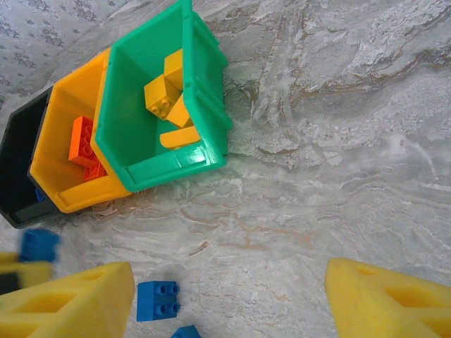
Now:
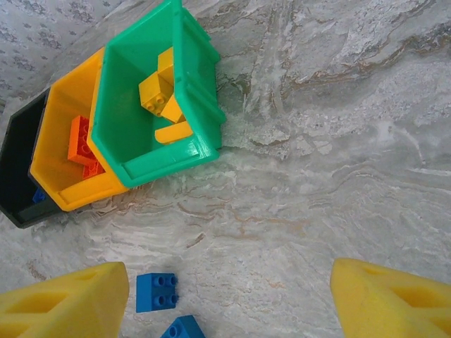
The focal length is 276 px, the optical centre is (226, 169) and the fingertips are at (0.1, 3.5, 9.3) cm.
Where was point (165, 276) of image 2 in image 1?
[167, 284]
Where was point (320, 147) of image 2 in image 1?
[329, 158]
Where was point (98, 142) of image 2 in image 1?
[102, 144]
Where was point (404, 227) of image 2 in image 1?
[416, 244]
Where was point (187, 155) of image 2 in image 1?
[193, 161]
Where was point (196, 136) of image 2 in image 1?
[203, 142]
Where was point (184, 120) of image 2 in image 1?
[192, 126]
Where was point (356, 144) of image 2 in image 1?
[367, 157]
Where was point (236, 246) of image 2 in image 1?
[241, 255]
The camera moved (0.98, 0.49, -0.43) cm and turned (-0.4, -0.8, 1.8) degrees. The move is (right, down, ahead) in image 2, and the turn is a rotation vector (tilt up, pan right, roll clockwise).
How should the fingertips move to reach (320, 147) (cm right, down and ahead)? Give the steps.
In image 1: (329, 158)
Lens distortion: small
With the camera's turn undone = (329, 158) rotated by (0.4, 0.8, -1.8) degrees = (333, 153)
Parallax in x = 333 - 320 = 13 px
Pixels from centre = 333 - 226 = 107 px
Depth = (focal length * move right - pixels from centre * move ahead) / parallax = (276 * 0.98 - 107 * (-0.43)) / 13 = (270.48 - (-46.01)) / 13 = 316.49 / 13 = 24.3 cm
Right of the camera = (x - centre x) * depth / focal length = (320 - 226) * 24.3 / 276 = 8.3 cm
Down from the camera = (y - centre y) * depth / focal length = (147 - 169) * 24.3 / 276 = -1.9 cm
From the fingertips = (right, down, depth) - fingertips = (8.3, -1.9, 24.3) - (0.1, 3.5, 9.3) = (8.2, -5.4, 15.0) cm
Would the fingertips close on that exact spot? no
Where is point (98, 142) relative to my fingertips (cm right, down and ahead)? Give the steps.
In image 1: (102, 144)
Lens distortion: small
With the camera's turn undone = (102, 144) rotated by (0.4, 0.8, -1.8) degrees = (106, 146)
Parallax in x = 106 - 98 = 8 px, too small to triangulate
Depth: about 28.1 cm
Right of the camera = (x - centre x) * depth / focal length = (98 - 226) * 28.1 / 276 = -13.0 cm
Down from the camera = (y - centre y) * depth / focal length = (142 - 169) * 28.1 / 276 = -2.7 cm
From the fingertips = (right, down, depth) - fingertips = (-13.0, -2.7, 28.1) - (0.1, 3.5, 9.3) = (-13.1, -6.2, 18.8) cm
Would the fingertips close on that exact spot? no
